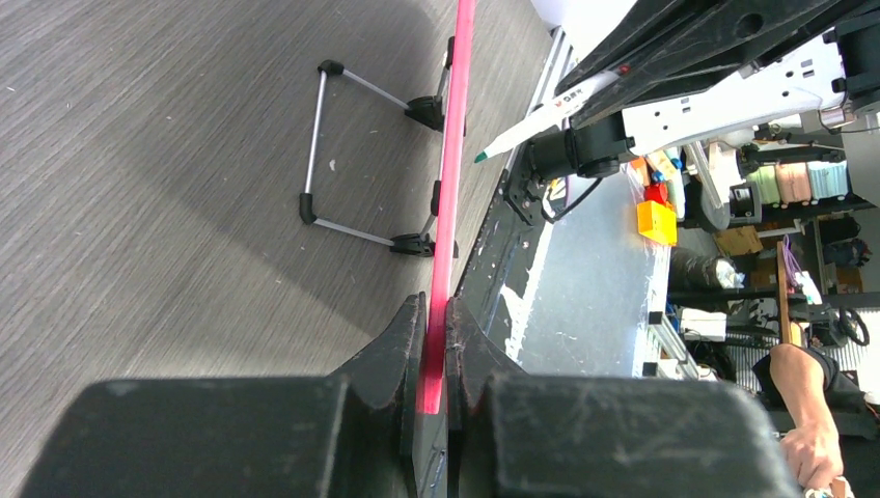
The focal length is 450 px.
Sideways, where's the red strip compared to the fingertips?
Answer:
0.7 cm right
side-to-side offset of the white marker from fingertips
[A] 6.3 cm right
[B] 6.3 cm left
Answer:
[A] 6.3 cm right
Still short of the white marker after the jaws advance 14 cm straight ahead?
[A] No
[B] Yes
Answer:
[A] No
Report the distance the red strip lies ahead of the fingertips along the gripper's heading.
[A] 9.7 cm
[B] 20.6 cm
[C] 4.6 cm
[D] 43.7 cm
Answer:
[C] 4.6 cm
